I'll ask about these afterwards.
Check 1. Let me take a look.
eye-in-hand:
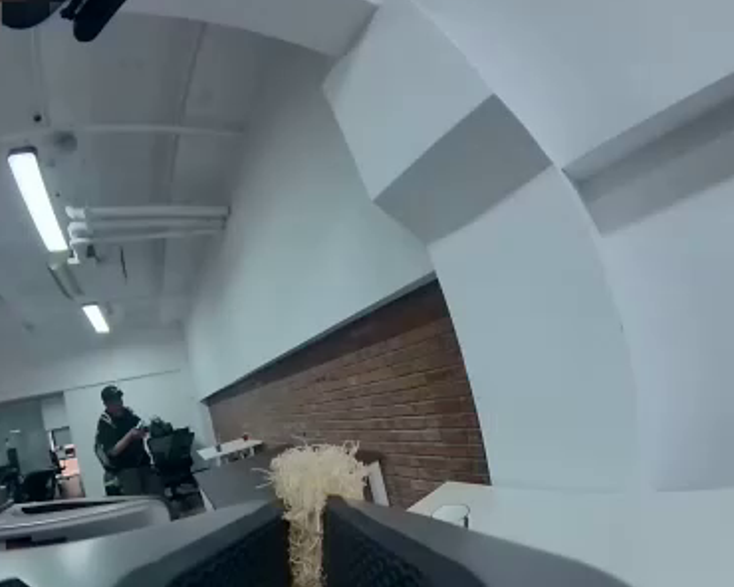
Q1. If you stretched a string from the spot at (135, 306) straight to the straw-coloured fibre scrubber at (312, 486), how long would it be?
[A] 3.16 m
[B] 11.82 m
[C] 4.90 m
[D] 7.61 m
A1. [C] 4.90 m

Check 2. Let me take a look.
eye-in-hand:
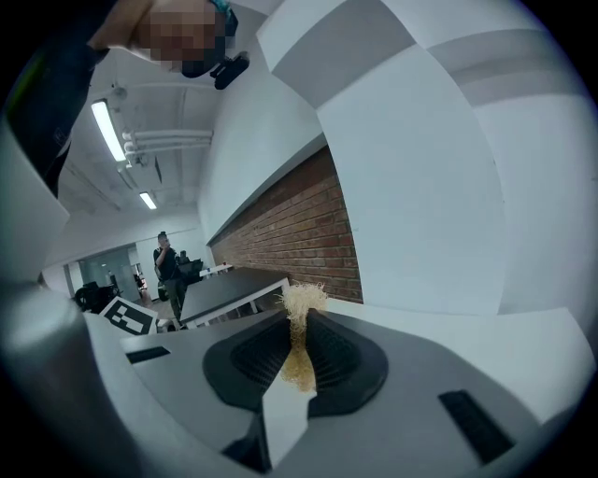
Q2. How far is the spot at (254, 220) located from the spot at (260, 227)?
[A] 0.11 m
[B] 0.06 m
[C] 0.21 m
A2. [A] 0.11 m

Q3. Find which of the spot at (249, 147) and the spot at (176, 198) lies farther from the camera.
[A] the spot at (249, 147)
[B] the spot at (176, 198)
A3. [B] the spot at (176, 198)

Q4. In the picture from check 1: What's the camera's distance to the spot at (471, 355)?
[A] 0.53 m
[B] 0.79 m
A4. [B] 0.79 m

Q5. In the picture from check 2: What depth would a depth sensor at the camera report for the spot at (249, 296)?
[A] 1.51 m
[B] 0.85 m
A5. [B] 0.85 m

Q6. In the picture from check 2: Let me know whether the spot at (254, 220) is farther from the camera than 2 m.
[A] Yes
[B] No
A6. [B] No

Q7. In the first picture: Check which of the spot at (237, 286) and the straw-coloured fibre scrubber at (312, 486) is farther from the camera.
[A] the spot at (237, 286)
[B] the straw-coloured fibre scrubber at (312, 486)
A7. [A] the spot at (237, 286)

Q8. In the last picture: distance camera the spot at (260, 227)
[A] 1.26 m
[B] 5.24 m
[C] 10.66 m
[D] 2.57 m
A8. [A] 1.26 m

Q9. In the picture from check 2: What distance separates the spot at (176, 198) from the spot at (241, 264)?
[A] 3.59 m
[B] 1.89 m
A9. [A] 3.59 m

